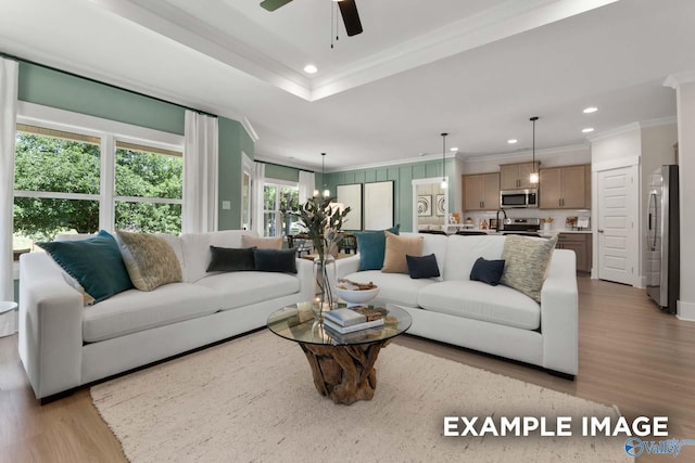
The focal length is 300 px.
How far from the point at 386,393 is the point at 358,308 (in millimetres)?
529

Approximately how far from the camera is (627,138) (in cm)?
514

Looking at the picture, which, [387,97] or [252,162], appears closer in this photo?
[387,97]

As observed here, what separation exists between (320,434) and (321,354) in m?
0.37

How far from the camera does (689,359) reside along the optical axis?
92.2 inches

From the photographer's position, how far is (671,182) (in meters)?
3.55

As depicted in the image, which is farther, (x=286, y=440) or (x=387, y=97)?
(x=387, y=97)

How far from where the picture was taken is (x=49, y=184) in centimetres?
320

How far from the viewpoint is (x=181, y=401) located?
70.2 inches

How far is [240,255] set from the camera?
327 cm

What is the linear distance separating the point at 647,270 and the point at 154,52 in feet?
21.1

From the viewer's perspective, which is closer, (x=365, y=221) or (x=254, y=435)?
(x=254, y=435)

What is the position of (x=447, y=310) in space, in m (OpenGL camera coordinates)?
(0.84, -0.67, -2.53)

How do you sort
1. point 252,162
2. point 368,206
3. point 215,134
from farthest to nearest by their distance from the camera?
1. point 368,206
2. point 252,162
3. point 215,134

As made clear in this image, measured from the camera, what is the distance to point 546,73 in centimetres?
330

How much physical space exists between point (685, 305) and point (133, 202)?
260 inches

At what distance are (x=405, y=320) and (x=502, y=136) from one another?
17.1ft

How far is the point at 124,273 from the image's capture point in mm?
2387

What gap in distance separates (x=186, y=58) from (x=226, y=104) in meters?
1.22

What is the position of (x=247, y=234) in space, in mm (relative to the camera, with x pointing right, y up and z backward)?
(-1207, -39, -3623)

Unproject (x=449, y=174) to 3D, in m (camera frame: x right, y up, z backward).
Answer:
(2.45, 1.39, -7.27)

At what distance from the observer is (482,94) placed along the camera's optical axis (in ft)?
12.7

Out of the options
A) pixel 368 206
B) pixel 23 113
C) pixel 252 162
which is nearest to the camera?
pixel 23 113
